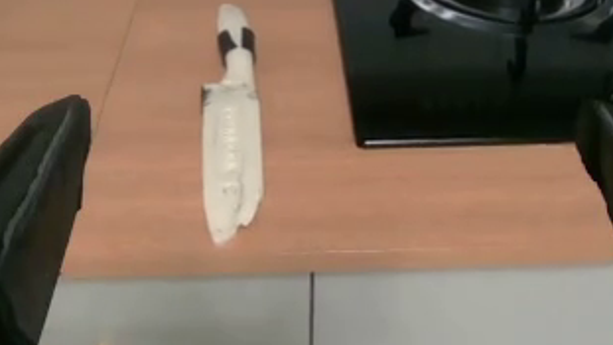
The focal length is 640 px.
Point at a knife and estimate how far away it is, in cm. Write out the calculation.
Position in the image: (231, 144)
Edges: (202, 124), (261, 124)
Size in the image = 261 − 202 = 59 px
Physical size ≈ 4.3 cm
Depth = focal length × physical size / size in the image = 640 × 4.3 / 59 = 46.6 cm
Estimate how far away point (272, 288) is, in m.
0.445
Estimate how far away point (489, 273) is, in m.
0.447
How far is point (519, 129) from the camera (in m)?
0.479
